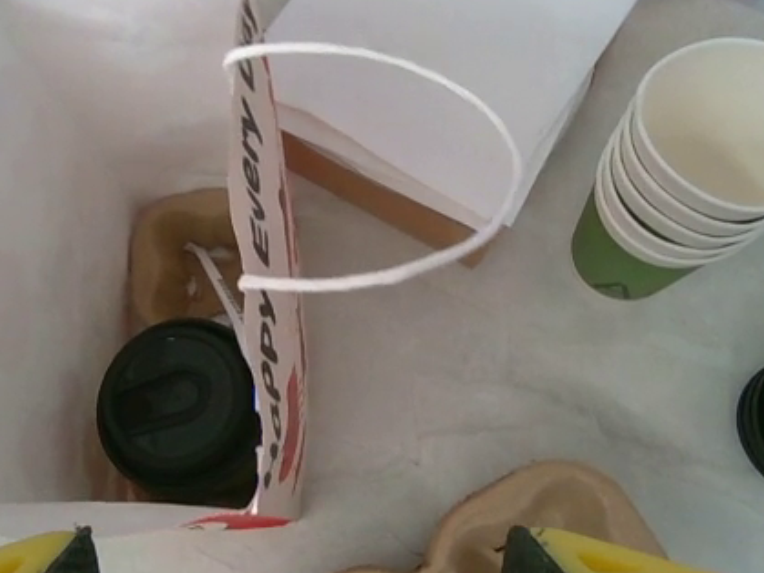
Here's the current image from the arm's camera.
> If the robot's rightward approach in the camera view was meant to end in line with the takeout coffee at pixel column 179, row 402, which error did it make, overshot or stopped short?
(A) stopped short
(B) overshot
B
> Suppose the takeout coffee at pixel column 179, row 402 gets flicked horizontally so it leaves the picture as soon as possible. Does it go right or left?
(A) left
(B) right
A
